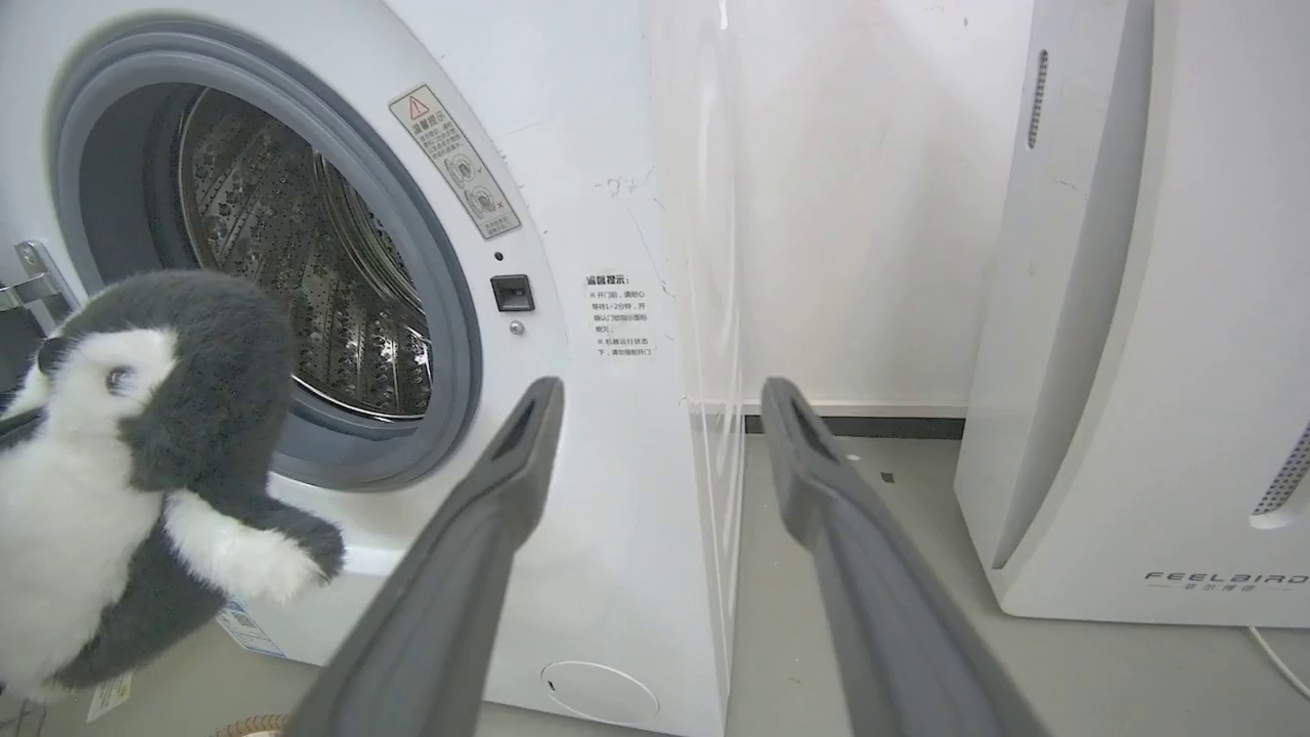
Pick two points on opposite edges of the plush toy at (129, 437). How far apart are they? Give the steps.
Physical size ~ 17.0 cm
Endpoints: (96, 294), (178, 640)
Size in pixels = sqrt((178 - 96)**2 + (640 - 294)**2) = 356 px
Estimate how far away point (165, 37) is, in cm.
26.0
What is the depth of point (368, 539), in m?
0.451
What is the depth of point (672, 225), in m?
0.245
